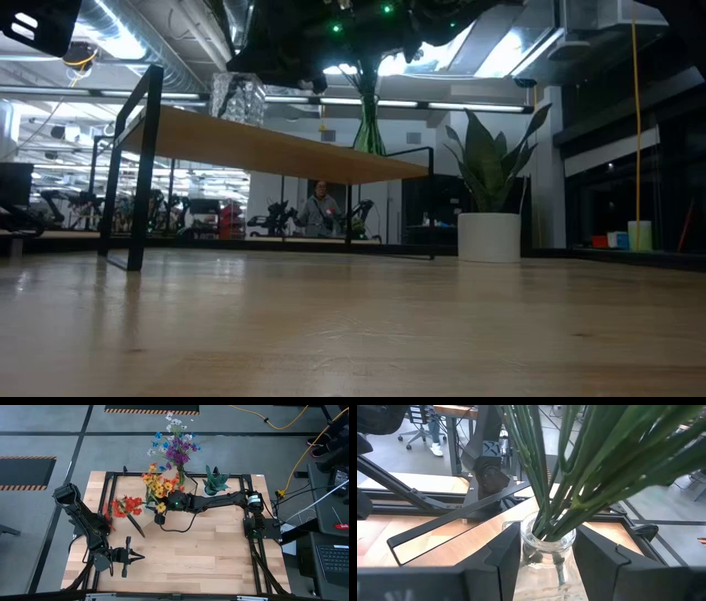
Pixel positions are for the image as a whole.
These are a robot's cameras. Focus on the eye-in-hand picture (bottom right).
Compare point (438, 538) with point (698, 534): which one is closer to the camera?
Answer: point (438, 538)
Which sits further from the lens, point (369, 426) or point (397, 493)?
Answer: point (397, 493)
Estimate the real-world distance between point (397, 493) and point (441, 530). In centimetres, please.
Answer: 11.5 centimeters
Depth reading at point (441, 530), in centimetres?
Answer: 37.0 centimeters
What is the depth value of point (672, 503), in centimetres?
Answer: 230.1 centimeters
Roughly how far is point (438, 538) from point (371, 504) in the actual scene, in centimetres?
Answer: 18.0 centimeters
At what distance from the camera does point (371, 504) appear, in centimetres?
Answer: 18.9 centimeters
